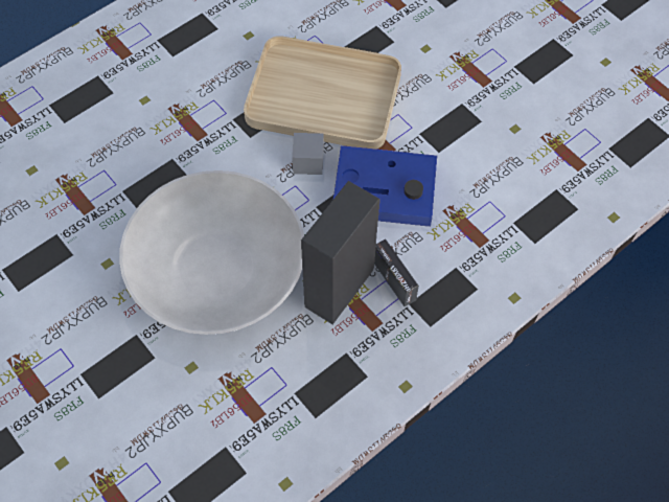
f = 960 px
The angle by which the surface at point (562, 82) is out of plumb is 90 deg.
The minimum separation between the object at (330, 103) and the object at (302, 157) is 0.5 inches.
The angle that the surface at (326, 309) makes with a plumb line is 0 deg.
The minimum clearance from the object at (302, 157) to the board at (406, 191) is 0.7 inches.
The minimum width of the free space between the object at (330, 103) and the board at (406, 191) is 0.4 inches.
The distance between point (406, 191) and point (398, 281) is 4.4 inches.
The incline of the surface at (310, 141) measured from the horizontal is 0 deg.
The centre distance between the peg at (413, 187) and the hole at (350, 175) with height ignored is 2.8 inches.
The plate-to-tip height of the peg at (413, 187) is 0.3 inches.
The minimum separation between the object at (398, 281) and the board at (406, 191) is 1.6 inches.
